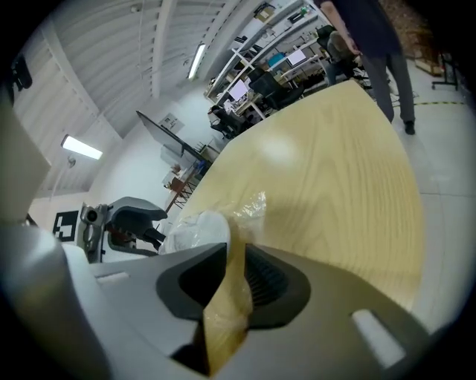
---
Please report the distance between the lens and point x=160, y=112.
approx. 95.8 inches
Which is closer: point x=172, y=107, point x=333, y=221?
point x=333, y=221
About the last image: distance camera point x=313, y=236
approx. 3.4 inches
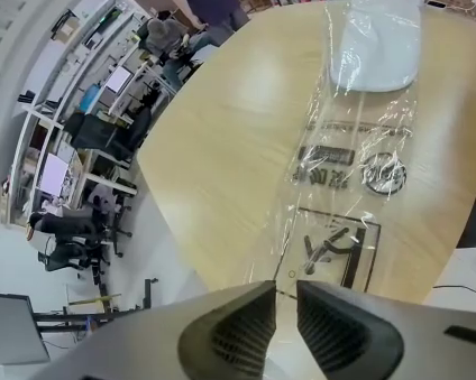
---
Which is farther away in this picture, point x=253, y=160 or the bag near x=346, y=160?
point x=253, y=160
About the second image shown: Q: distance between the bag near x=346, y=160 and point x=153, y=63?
approx. 118.6 inches
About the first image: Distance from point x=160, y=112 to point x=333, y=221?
approx. 154.0 inches
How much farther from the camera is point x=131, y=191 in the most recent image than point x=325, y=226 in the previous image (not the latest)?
84.1 inches
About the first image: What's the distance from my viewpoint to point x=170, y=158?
approx. 93.6 inches
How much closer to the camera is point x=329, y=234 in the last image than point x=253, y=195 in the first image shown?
2.5 inches
